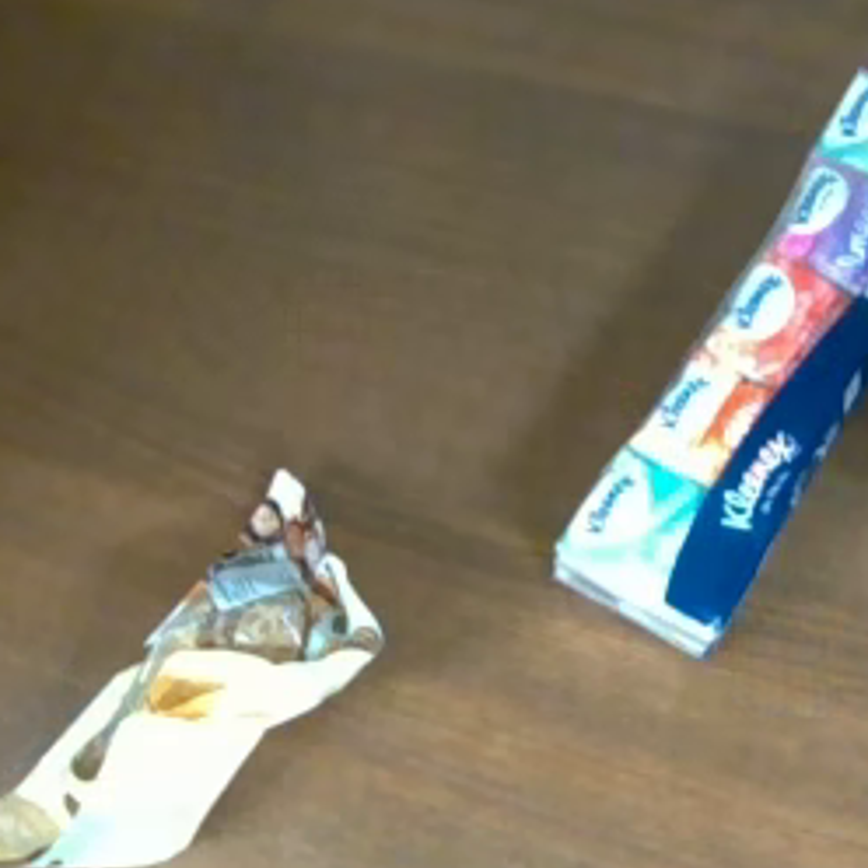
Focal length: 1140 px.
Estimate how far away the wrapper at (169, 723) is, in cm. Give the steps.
Real span ≈ 17.1 cm
Endpoints: (32, 864), (335, 554)
Span in the image = √((335 - 32)² + (864 - 554)²) = 433 px
Depth = focal length × real span / span in the image = 1140 × 17.1 / 433 = 45.0 cm
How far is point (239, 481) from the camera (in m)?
0.550
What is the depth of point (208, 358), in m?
0.574
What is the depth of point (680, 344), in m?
0.541
